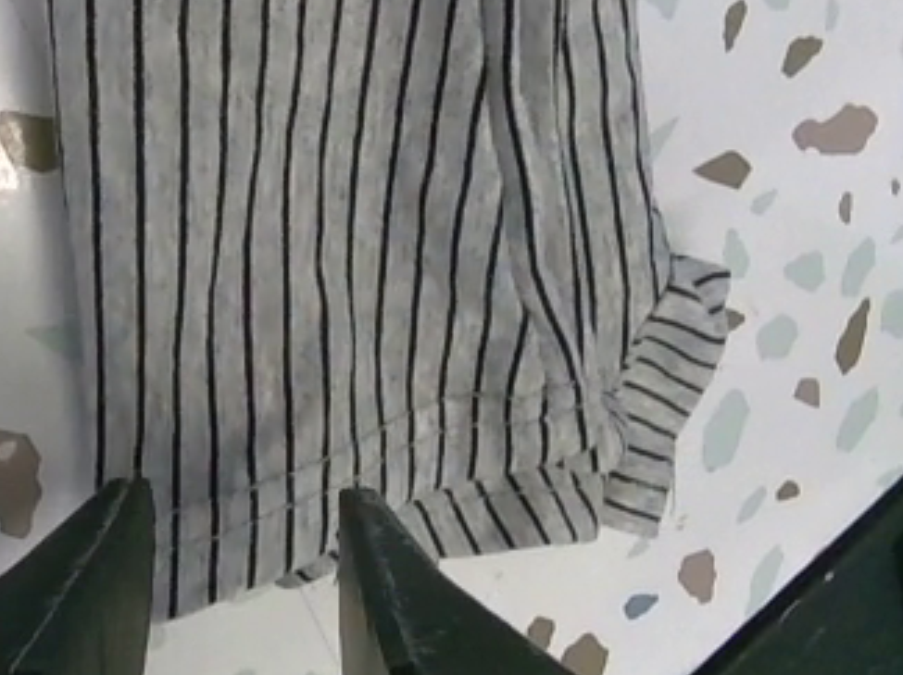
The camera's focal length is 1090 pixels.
**Is the separation between the striped cloth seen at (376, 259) and the tool tip below 4 centimeters? (Y/N)**
N

